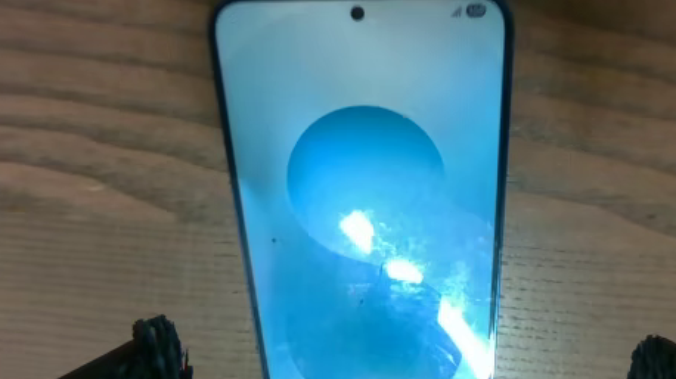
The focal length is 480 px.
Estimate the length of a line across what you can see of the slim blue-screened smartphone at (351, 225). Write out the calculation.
True size ≈ 7.4 cm
Edge pixels: (241, 225), (501, 225)
Size in pixels = 501 - 241 = 260 px
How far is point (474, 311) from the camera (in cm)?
14.5
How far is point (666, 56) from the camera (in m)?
0.127
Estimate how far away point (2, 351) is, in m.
0.165
